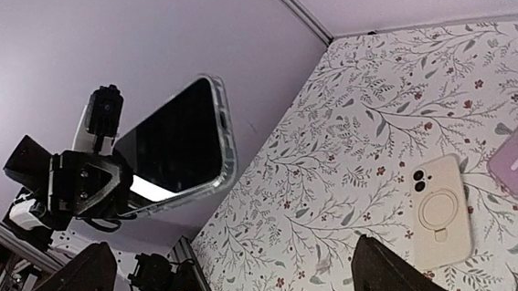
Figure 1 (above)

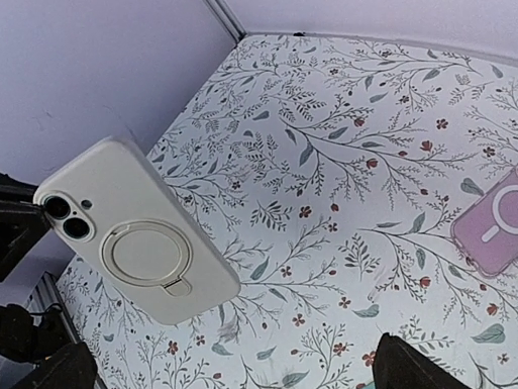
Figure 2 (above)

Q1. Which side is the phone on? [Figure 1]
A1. right

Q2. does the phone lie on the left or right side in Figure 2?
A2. left

